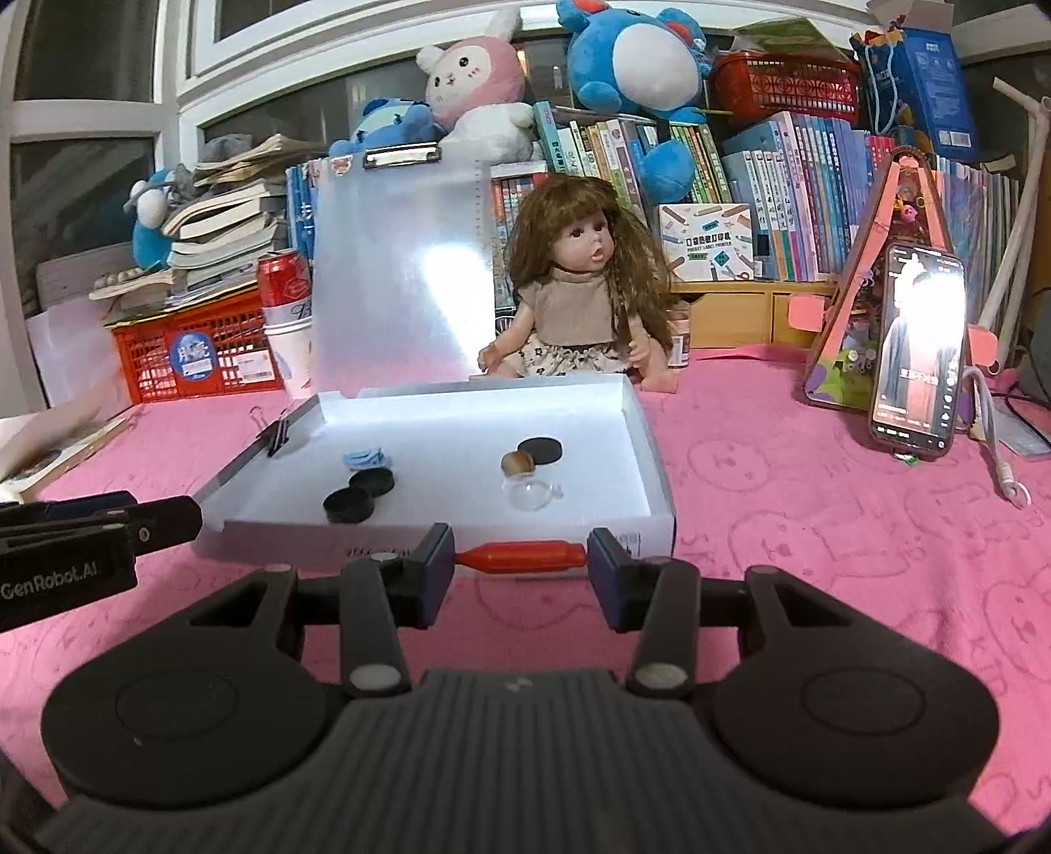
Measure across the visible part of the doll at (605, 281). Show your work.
Physical size ≈ 17.6 cm
Opposite edges: (508, 272), (669, 288)
Apparent size = √((669 - 508)² + (288 - 272)²) = 162 px
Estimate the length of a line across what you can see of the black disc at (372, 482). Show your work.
Physical size ≈ 3.1 cm
Opposite edges: (352, 486), (394, 479)
Apparent size = √((394 - 352)² + (486 - 479)²) = 43 px
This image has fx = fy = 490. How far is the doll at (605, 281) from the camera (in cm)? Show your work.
Depth = focal length × physical size / apparent size = 490 × 17.6 / 162 = 53.2 cm
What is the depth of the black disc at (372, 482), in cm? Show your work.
Depth = focal length × physical size / apparent size = 490 × 3.1 / 43 = 35.3 cm
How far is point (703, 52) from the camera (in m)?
0.557
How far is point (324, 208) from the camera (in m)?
0.547
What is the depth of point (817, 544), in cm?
23.6
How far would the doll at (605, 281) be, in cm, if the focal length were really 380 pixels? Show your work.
Depth = focal length × physical size / apparent size = 380 × 17.6 / 162 = 41.3 cm
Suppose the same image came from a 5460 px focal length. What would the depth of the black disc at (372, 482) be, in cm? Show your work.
Depth = focal length × physical size / apparent size = 5460 × 3.1 / 43 = 393.6 cm
